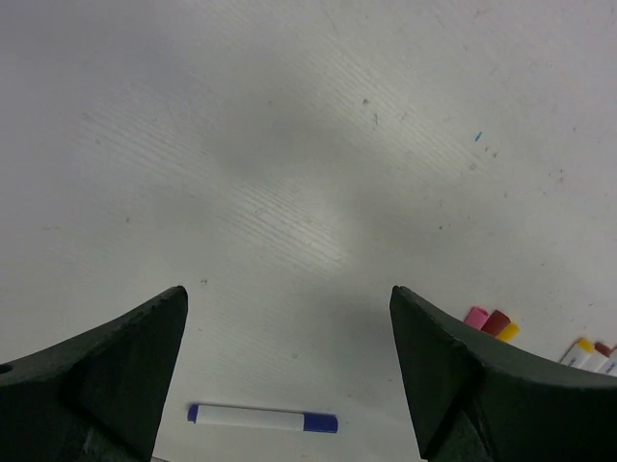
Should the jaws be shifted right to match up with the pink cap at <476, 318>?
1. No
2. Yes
2
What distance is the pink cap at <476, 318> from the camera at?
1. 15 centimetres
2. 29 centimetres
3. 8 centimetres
2
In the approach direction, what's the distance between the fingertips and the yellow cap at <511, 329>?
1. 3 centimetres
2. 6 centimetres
2
